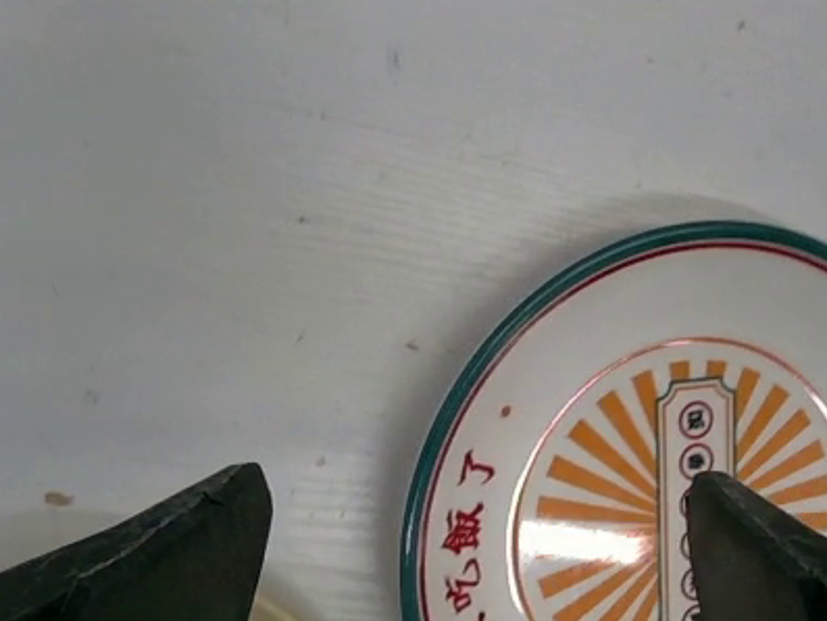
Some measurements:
### What's the approach-axis offset to the cream plate @ (715, 344) from the fingertips in centimetres? Just the number.
9.9

### Left or right: which way must the jaws travel to line up with the cream plate @ (715, 344)?
right

